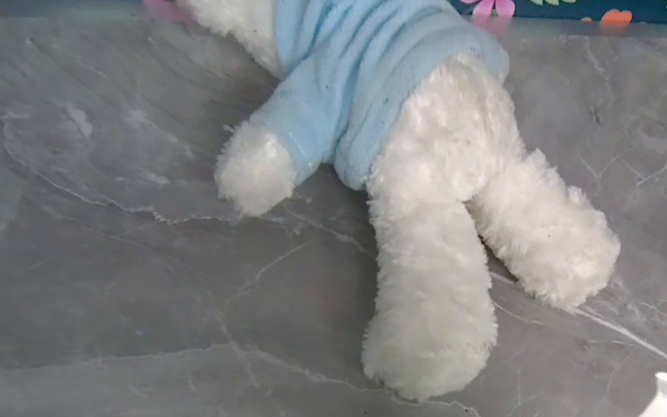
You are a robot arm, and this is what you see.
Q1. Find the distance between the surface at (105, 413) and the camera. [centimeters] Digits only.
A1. 32.4

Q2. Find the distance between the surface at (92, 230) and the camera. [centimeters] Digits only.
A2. 37.8

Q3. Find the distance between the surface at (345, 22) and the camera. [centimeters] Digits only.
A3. 33.4

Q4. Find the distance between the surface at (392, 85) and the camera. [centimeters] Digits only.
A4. 31.2

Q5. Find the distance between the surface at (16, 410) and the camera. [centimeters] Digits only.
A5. 32.4

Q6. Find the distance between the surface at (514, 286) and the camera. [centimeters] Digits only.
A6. 37.1

